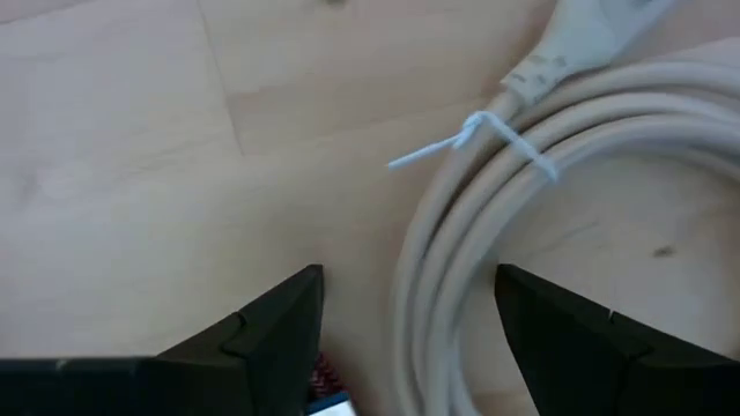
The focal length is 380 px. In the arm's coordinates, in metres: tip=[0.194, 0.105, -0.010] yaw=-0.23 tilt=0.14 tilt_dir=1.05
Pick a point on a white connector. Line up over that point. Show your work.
White connector: at (594, 27)
Spot straight below the gripper: (407, 277)
Error right in the picture: about 0.045 m
Error up in the picture: about 0.067 m
Picture right, in the arm's axes = (cos(yaw), sin(yaw)) = (cos(-0.23), sin(-0.23)) = (0.974, -0.228)
Picture up, in the arm's axes = (-sin(yaw), cos(yaw)) = (0.228, 0.974)
Move = error right * picture right + error up * picture up = 0.045 * (0.974, -0.228) + 0.067 * (0.228, 0.974) = (0.059, 0.055) m
Target = tip + move = (0.194, 0.105) + (0.059, 0.055) = (0.253, 0.160) m
Length of the move = sqrt(0.059^2 + 0.055^2) = 0.081 m
Lined up already (within 0.02 m)? 0.081 >= 0.02, so no
